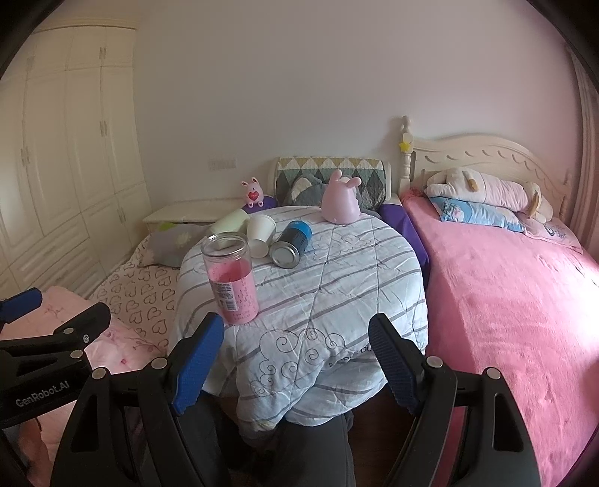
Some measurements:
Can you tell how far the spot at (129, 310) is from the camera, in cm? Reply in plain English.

Maybe 97.3 cm.

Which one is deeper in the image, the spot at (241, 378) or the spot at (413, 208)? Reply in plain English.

The spot at (413, 208) is further.

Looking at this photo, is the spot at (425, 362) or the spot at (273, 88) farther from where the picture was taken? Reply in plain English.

My answer is the spot at (273, 88).

